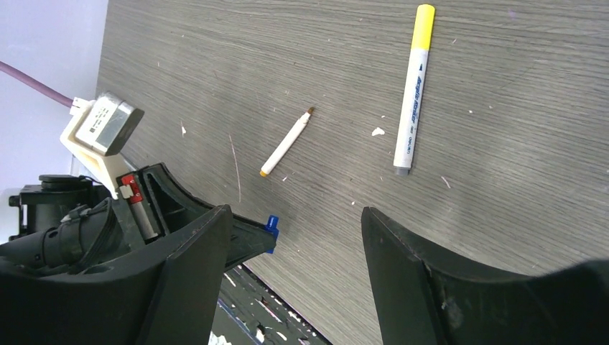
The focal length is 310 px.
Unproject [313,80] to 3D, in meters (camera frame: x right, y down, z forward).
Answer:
(0.012, -0.089, 0.288)

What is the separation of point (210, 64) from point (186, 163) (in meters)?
0.133

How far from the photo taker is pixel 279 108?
0.313 meters

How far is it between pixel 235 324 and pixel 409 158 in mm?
275

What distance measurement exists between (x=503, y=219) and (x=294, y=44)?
230mm

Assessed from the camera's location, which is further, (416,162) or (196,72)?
(196,72)

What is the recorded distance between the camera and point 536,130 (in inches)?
7.39

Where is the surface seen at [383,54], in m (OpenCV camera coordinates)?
(0.066, -0.096, 0.246)

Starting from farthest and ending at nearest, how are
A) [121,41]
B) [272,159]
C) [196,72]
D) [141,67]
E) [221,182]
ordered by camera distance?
[121,41] → [141,67] → [196,72] → [221,182] → [272,159]

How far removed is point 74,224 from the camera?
0.760 feet

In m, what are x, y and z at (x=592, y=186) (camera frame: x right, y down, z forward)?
(0.164, 0.006, 0.173)

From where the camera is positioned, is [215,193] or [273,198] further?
[215,193]

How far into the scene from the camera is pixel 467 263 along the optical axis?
81 mm

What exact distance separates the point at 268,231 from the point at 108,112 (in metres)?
0.155

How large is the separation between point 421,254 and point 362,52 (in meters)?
0.212

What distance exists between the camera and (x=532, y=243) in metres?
0.190

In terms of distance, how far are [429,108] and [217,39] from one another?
0.882 ft

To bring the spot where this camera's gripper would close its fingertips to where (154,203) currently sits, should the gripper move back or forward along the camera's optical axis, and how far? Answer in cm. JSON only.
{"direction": "forward", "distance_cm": 8.0}

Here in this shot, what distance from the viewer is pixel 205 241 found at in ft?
0.367

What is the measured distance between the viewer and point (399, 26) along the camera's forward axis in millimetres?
238

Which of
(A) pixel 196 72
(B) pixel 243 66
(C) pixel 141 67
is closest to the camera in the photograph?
(B) pixel 243 66

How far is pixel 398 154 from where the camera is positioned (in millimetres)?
230

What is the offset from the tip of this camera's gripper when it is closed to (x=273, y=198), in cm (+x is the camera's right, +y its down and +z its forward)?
(-2.5, 0.5, 17.2)

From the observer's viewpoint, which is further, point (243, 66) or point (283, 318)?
point (243, 66)

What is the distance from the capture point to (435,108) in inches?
8.80

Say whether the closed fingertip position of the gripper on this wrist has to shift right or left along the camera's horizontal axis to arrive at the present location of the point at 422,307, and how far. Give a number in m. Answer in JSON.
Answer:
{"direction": "right", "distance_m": 0.034}

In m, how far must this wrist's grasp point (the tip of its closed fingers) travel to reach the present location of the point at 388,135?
0.130
